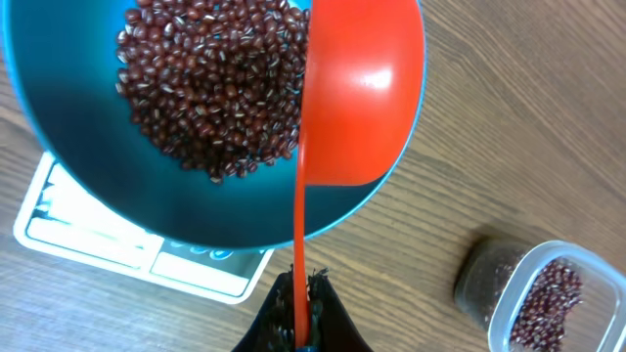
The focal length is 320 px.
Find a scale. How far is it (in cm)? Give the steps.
Position in the image: (68, 228)
Edge pixels: (26, 194), (250, 293)
Span in pixels = √((250 - 26)² + (293 - 194)²) = 245 px
Actual span ≈ 15.3 cm
Distance = focal length × actual span / span in pixels = 320 × 15.3 / 245 = 20.0 cm
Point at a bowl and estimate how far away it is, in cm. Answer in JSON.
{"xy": [233, 216], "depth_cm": 17.0}
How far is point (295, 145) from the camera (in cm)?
19.8
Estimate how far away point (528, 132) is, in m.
0.32
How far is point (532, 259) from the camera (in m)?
0.25
